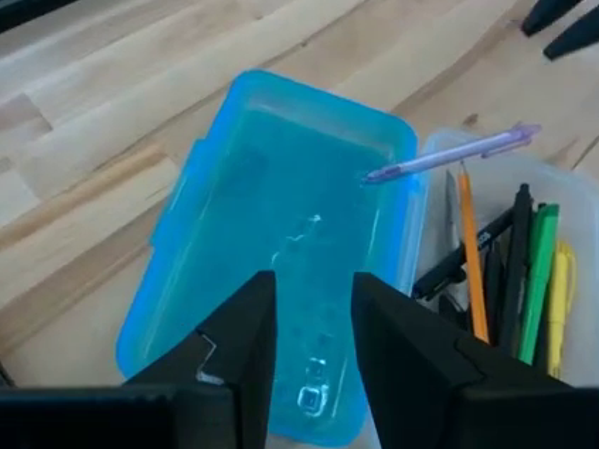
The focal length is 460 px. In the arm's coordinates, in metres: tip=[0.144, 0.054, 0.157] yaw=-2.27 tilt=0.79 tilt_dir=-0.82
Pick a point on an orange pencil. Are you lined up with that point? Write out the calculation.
Orange pencil: pixel (475, 275)
Going straight down, the gripper lands at: (255, 370)
Offset right in the picture ~ 0.138 m
Offset up in the picture ~ 0.058 m
Picture right, in the arm's axes = (cos(yaw), sin(yaw)) = (cos(-2.27), sin(-2.27)) = (-0.644, -0.765)
Picture up, in the arm's axes = (-sin(yaw), cos(yaw)) = (0.765, -0.644)
Move = offset right * picture right + offset up * picture up = 0.138 * (-0.644, -0.765) + 0.058 * (0.765, -0.644) = (-0.045, -0.143) m
New position = tip + move = (0.144, 0.054) + (-0.045, -0.143) = (0.099, -0.089) m
Length of the move = sqrt((-0.045)**2 + (-0.143)**2) = 0.150 m
Lined up (within 0.02 m)? 0.150 >= 0.02, so no
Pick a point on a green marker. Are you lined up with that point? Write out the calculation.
Green marker: pixel (547, 213)
Going straight down, the gripper lands at: (255, 370)
Offset right in the picture ~ 0.200 m
Offset up in the picture ~ 0.104 m
Picture right, in the arm's axes = (cos(yaw), sin(yaw)) = (cos(-2.27), sin(-2.27)) = (-0.644, -0.765)
Picture up, in the arm's axes = (-sin(yaw), cos(yaw)) = (0.765, -0.644)
Move = offset right * picture right + offset up * picture up = 0.200 * (-0.644, -0.765) + 0.104 * (0.765, -0.644) = (-0.049, -0.220) m
New position = tip + move = (0.144, 0.054) + (-0.049, -0.220) = (0.095, -0.166) m
Length of the move = sqrt((-0.049)**2 + (-0.220)**2) = 0.225 m
Lined up (within 0.02 m)? 0.225 >= 0.02, so no
